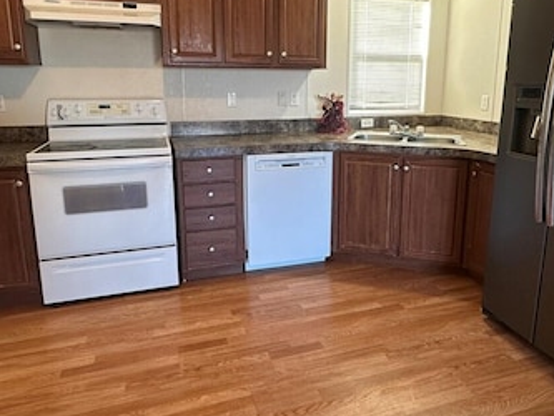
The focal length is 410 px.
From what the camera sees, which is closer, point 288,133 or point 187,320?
point 187,320

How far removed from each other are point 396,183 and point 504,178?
87 centimetres

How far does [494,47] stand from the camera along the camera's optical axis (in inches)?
115

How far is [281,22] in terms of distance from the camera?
9.29 feet

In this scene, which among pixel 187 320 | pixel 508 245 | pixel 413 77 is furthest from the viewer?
pixel 413 77

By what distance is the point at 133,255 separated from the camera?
274 centimetres

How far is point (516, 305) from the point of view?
2.14 meters

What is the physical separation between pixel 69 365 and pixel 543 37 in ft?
8.95

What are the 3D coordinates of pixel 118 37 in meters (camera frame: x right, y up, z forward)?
(-1.11, 1.23, 2.89)

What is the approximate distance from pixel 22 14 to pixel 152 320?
197 centimetres

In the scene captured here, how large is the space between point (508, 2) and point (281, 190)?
2163 mm

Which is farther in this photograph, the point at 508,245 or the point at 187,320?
the point at 187,320

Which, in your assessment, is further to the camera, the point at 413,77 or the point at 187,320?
the point at 413,77

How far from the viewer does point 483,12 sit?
9.89ft

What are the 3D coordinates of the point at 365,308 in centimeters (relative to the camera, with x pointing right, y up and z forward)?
(55, -59, 258)

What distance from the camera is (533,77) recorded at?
71.7 inches

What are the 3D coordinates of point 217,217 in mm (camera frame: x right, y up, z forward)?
(-393, -36, 2883)

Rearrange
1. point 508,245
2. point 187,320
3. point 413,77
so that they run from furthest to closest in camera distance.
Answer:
1. point 413,77
2. point 187,320
3. point 508,245

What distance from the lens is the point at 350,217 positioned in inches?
121

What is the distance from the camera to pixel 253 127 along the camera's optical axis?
332cm

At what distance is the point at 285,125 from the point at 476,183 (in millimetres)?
1540

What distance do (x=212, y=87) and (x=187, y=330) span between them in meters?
1.77

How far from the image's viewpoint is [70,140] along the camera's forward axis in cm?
287
